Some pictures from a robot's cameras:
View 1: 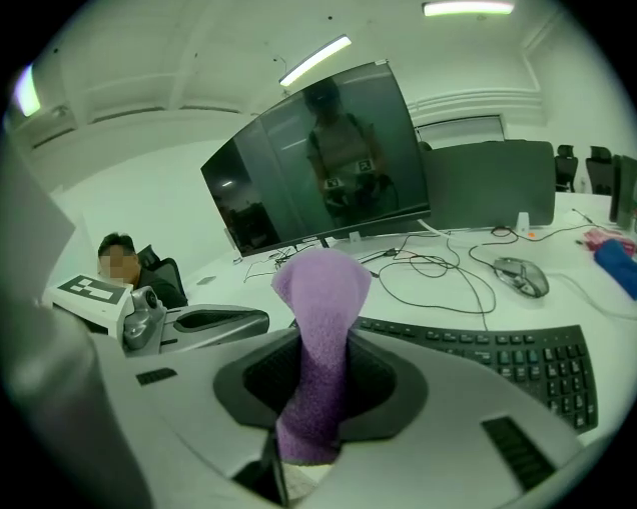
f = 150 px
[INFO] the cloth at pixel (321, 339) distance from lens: 8.2 cm
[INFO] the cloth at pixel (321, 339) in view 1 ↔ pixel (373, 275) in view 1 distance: 28.5 cm
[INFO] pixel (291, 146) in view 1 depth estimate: 31.1 cm
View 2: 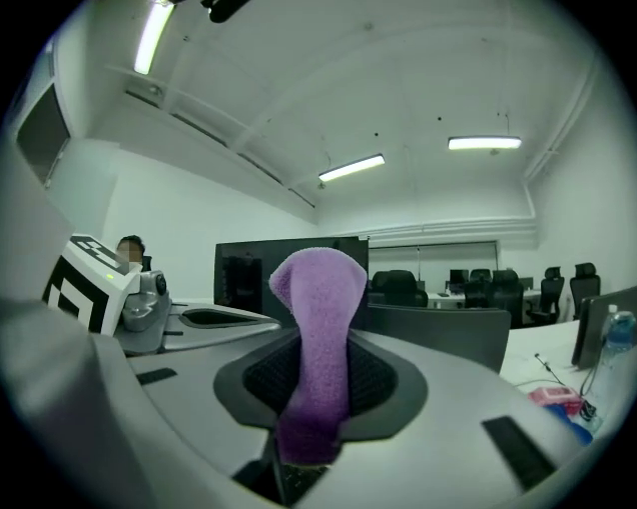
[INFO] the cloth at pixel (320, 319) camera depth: 8.5 cm
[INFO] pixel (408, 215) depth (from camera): 281.9 cm
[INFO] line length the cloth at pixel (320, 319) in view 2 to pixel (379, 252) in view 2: 372.9 cm
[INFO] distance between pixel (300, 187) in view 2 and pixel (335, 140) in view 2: 176.6 cm
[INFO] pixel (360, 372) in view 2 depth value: 6.8 cm
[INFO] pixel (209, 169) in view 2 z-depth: 211.7 cm
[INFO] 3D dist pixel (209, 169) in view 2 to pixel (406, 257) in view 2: 431.0 cm
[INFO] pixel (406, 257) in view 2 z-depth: 310.5 cm
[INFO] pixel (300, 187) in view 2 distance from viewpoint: 390.2 cm
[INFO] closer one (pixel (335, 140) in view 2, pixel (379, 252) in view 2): pixel (335, 140) in view 2
